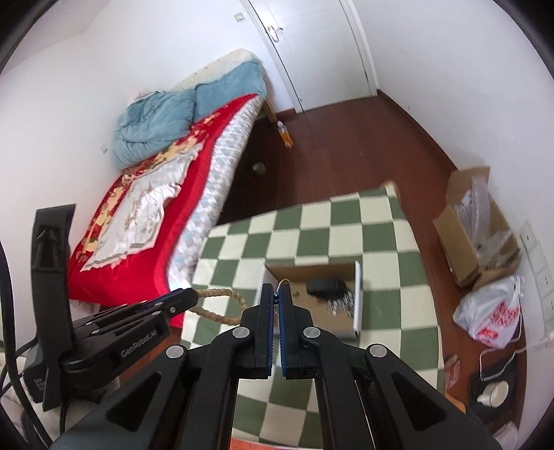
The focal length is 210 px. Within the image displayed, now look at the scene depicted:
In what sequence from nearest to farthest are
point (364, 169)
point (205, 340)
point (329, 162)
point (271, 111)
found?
1. point (205, 340)
2. point (364, 169)
3. point (329, 162)
4. point (271, 111)

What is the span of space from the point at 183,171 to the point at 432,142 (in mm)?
1483

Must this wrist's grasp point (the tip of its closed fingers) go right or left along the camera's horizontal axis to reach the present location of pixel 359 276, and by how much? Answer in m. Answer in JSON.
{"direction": "right", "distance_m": 0.134}

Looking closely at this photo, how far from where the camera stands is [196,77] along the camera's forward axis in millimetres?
1625

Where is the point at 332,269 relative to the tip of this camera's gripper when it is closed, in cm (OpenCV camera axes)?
(10.1, 2.7, 24.3)

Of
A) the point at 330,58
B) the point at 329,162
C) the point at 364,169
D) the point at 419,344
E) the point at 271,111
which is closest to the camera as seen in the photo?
the point at 419,344

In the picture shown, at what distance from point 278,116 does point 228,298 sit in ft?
7.150

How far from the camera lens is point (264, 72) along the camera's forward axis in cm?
167.4

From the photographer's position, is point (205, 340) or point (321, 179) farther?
point (321, 179)

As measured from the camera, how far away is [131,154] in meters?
1.580

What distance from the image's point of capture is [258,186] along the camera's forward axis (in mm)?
1472

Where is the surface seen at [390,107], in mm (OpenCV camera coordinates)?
(1060, -1169, 1498)

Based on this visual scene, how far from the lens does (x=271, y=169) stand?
153.9 centimetres

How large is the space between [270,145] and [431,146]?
131.5 centimetres

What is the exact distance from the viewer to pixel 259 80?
1529 millimetres

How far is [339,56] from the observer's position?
1458 mm

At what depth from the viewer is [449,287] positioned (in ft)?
2.039

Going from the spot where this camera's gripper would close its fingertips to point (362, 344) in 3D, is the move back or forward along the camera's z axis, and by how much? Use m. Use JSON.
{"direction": "forward", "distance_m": 0.184}

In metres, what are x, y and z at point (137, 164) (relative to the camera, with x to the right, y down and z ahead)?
(-1.341, -0.677, 1.674)

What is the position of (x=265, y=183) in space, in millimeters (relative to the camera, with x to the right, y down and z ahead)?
(-68, -358, 1459)

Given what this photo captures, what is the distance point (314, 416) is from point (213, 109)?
2.114 m

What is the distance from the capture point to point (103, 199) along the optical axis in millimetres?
1582

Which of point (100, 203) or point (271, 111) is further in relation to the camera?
point (271, 111)

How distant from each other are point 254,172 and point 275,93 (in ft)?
3.403

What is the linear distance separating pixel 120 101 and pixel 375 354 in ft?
9.160

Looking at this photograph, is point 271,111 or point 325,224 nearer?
point 325,224

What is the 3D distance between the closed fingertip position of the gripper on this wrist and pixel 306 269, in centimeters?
26.9
